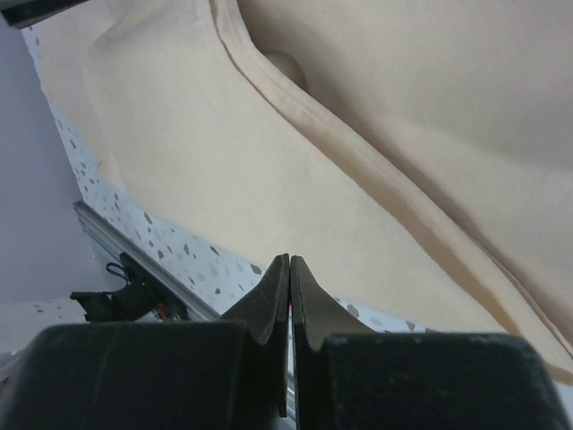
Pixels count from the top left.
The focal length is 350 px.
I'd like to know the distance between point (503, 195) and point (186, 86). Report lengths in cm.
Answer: ~20.9 cm
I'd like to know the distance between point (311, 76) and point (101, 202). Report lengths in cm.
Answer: ~56.0 cm
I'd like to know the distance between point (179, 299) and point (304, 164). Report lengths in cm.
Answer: ~43.9 cm
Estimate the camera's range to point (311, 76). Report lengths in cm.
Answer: ~23.0 cm
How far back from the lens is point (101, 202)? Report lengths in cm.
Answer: ~64.8 cm
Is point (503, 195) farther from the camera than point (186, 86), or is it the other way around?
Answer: Point (186, 86)
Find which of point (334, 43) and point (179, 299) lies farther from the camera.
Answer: Point (179, 299)
